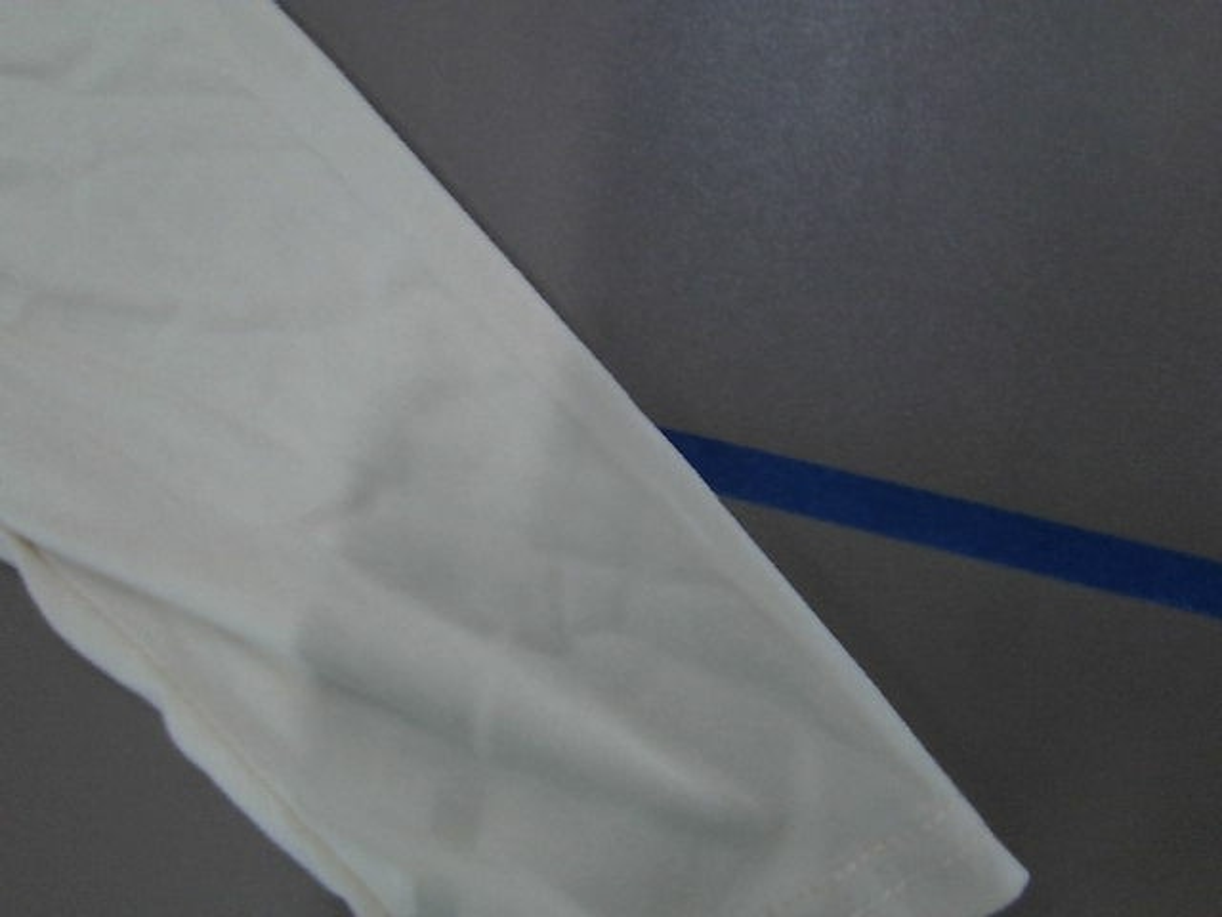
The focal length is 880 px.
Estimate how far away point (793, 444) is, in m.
0.17
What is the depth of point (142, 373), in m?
0.18
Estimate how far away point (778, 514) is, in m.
0.17
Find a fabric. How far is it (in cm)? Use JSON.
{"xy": [329, 491], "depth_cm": 17.2}
